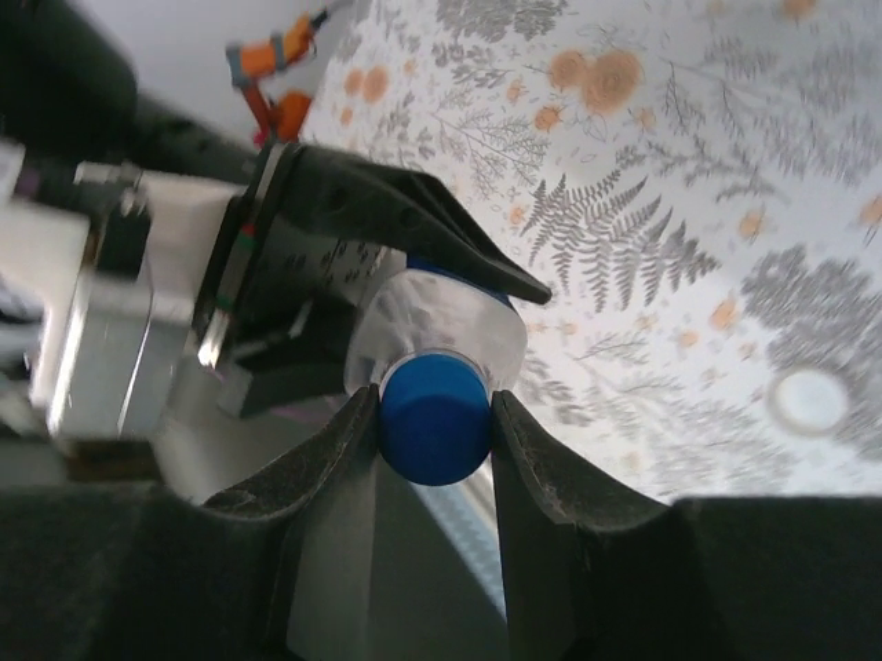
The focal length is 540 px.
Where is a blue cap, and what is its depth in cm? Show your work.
Position in the image: (433, 406)
Endpoints: (434, 354), (434, 485)
Size in pixels = 485 − 354 = 131 px
Physical size ≈ 3.3 cm
Depth = focal length × physical size ÷ size in pixels = 540 × 3.3 ÷ 131 = 13.6 cm
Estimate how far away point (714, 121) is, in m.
0.35
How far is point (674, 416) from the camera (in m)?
0.37
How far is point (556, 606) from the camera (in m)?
0.07
